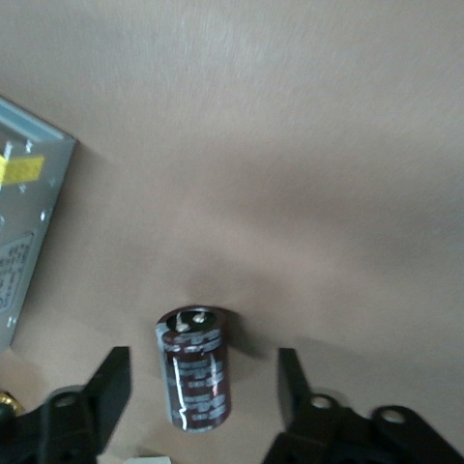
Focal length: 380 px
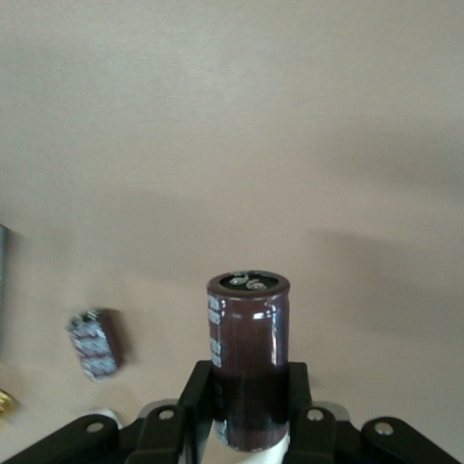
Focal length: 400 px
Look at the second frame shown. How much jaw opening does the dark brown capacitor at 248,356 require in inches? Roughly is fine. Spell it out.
one inch
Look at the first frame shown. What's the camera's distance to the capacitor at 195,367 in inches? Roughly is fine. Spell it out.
six inches
